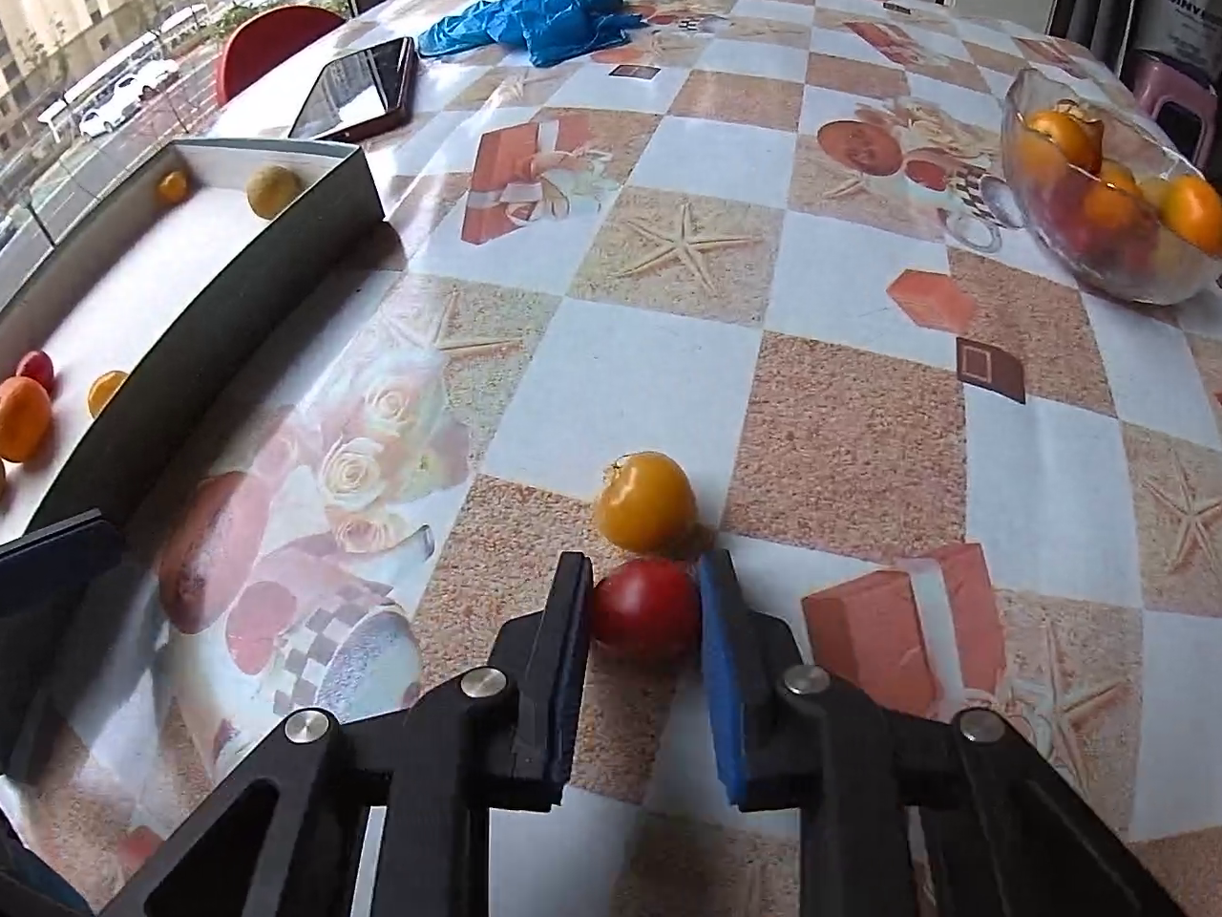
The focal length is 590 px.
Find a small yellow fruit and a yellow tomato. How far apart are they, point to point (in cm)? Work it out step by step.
Small yellow fruit: at (275, 186), depth ≈ 20.9 cm
Yellow tomato: at (646, 505), depth ≈ 12.0 cm
Gap in the image plane ≈ 20.4 cm
Depth gap = 20.9 - 12.0 = 8.9 cm
Total distance = sqrt(gap in the image plane^2 + depth gap^2) = sqrt(20.4^2 + 8.9^2) = 22.3 cm
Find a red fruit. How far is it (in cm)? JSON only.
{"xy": [646, 613], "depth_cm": 11.0}
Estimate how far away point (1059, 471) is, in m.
0.14
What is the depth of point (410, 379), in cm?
16.6
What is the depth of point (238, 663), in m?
0.12
